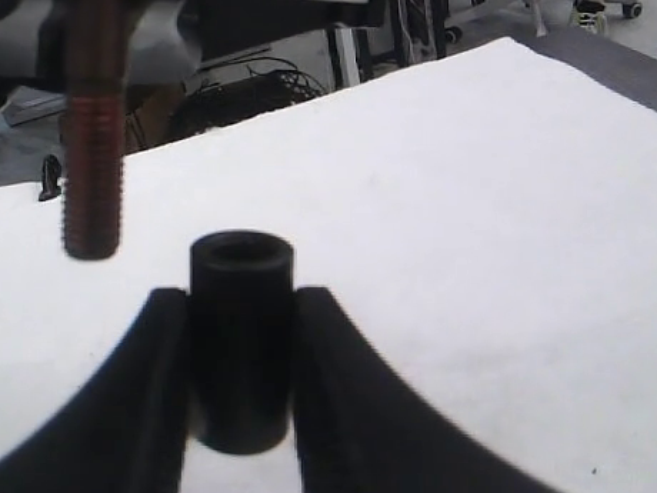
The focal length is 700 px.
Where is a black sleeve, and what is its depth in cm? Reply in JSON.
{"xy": [242, 335], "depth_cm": 10.7}
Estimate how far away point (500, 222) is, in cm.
49.8
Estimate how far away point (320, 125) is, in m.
0.695
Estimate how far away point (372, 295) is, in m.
0.463
